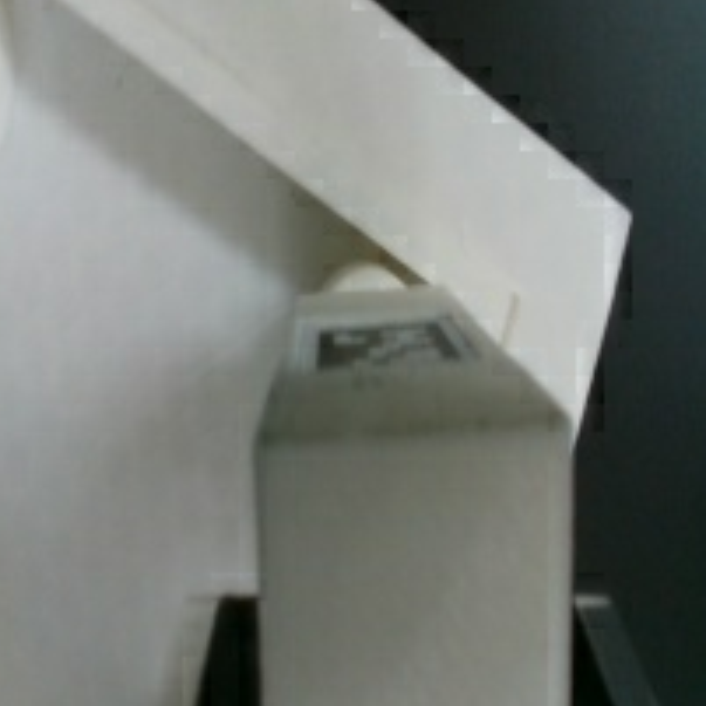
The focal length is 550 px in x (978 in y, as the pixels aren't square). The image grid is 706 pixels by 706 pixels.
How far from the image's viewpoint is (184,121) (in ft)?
0.46

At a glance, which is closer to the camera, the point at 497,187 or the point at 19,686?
the point at 497,187

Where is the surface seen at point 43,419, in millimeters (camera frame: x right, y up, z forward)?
(-81, -10, 146)

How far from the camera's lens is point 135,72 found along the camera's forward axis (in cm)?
14.0

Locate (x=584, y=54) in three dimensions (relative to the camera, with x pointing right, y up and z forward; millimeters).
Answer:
(63, 46, 150)

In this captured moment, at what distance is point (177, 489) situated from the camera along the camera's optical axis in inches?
5.89

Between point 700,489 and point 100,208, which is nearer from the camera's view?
point 100,208

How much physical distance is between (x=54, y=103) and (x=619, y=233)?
0.14 meters

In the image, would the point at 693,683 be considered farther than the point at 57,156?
Yes

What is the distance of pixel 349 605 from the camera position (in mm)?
62

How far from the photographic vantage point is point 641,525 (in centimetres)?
16.3

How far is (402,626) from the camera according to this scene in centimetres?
6.3

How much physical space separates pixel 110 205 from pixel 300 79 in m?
0.06

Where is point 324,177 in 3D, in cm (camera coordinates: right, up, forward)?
(-0.6, 2.1, 12.0)

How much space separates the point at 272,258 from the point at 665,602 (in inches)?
5.08

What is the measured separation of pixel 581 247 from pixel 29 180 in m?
0.13

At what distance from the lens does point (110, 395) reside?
0.15 m

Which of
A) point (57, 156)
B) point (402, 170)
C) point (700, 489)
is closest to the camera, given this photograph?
point (402, 170)

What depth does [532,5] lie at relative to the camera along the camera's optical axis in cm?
14.8

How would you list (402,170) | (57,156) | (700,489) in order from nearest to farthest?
(402,170), (57,156), (700,489)

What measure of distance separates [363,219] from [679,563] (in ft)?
0.38

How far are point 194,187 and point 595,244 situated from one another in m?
0.10

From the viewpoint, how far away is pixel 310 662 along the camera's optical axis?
0.06m
